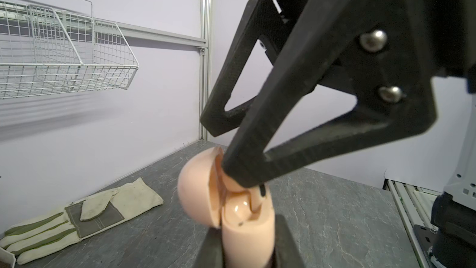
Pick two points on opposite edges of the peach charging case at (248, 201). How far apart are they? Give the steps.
Real size ≈ 2.5 cm
Edges: (213, 227), (268, 187)
Size in pixels = sqrt((268 - 213)^2 + (227 - 187)^2) = 68 px
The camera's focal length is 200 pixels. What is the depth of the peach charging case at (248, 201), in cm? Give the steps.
Distance from the camera = focal length * real size / size in pixels = 200 * 2.5 / 68 = 7.4 cm
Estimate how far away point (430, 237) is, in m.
0.44
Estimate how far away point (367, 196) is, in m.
0.58
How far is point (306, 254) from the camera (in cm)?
38.5
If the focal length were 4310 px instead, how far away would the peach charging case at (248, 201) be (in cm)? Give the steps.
Distance from the camera = focal length * real size / size in pixels = 4310 * 2.5 / 68 = 158.5 cm
